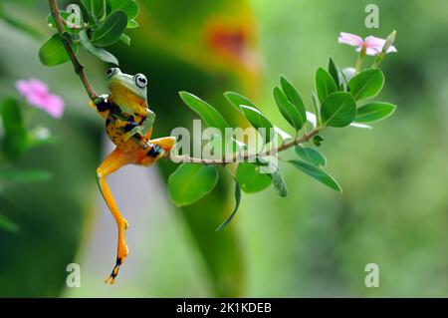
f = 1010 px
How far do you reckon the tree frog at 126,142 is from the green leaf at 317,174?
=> 157mm
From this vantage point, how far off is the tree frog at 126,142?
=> 540mm
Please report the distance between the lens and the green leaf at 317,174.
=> 648mm
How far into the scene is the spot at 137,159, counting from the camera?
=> 547mm
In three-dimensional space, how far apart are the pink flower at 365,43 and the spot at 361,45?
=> 3mm
